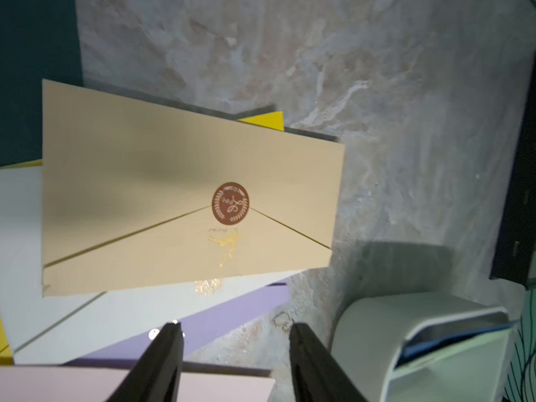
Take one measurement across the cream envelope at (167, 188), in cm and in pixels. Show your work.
Actual size ≈ 22.4 cm
Endpoints: (43, 188), (339, 189)
Size in pixels = √((339 − 43)² + (189 − 188)²) = 296 px
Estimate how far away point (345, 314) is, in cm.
23.5
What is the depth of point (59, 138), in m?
0.13
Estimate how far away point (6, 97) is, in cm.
11.6
